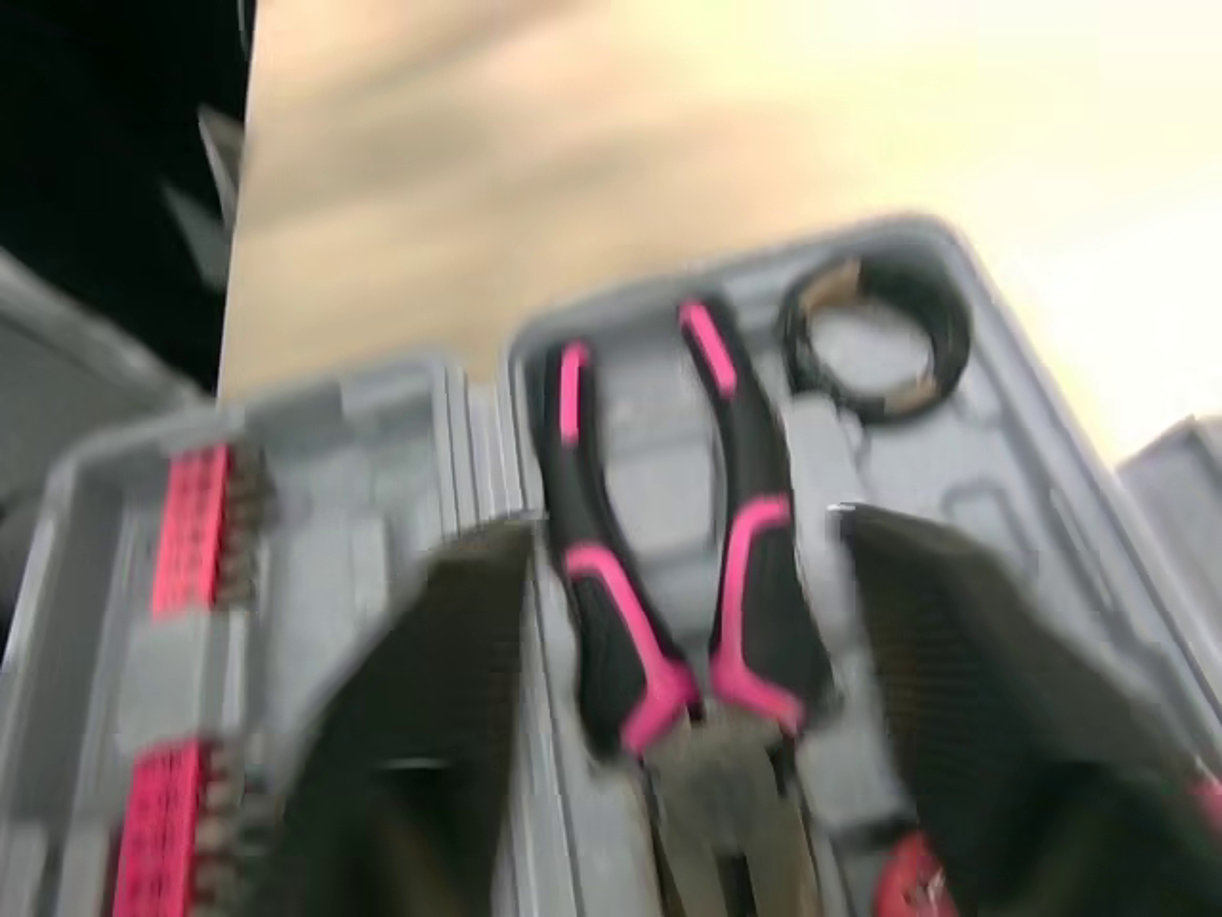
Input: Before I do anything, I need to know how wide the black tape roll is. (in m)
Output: I'd estimate 0.044m.
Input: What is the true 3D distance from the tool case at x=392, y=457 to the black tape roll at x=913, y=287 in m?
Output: I get 0.141m.
